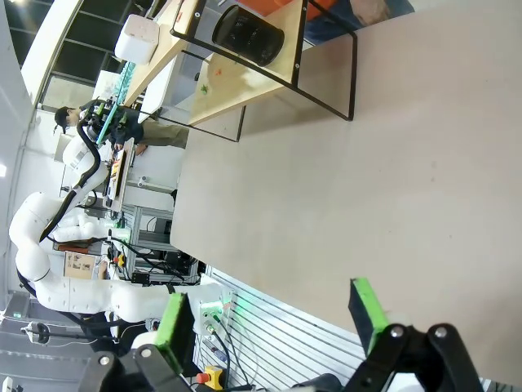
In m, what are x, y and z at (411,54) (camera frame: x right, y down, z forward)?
(0.267, -0.262, 0.430)

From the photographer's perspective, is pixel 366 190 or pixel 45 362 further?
pixel 45 362

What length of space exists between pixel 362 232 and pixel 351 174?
0.348ft

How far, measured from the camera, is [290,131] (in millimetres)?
663

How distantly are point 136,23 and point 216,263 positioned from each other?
642mm

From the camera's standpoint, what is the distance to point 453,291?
12.98 inches

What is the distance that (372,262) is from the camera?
1.461 ft

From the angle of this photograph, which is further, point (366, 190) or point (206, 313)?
point (206, 313)

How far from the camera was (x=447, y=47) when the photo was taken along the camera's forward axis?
1.220 feet

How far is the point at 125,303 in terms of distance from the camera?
79.1 centimetres

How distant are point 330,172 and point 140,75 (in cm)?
42.7

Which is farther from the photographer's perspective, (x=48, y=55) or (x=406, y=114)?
(x=48, y=55)

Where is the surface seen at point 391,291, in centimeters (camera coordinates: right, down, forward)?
(19.9, 13.9, 40.8)

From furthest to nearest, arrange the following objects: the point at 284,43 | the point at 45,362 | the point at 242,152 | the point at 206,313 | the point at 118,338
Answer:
the point at 45,362 > the point at 118,338 > the point at 206,313 > the point at 242,152 > the point at 284,43

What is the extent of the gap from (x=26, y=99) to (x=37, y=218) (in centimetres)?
455.9

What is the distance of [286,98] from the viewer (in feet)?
2.280

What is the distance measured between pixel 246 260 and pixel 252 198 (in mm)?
156

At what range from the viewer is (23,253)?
648 mm

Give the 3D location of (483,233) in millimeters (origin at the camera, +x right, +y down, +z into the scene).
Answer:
(294, 43, 310)

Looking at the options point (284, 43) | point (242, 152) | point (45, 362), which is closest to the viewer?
point (284, 43)

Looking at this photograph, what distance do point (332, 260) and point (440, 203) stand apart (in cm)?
21.9

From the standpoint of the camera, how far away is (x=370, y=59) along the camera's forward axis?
504mm

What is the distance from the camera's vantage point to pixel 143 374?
85mm
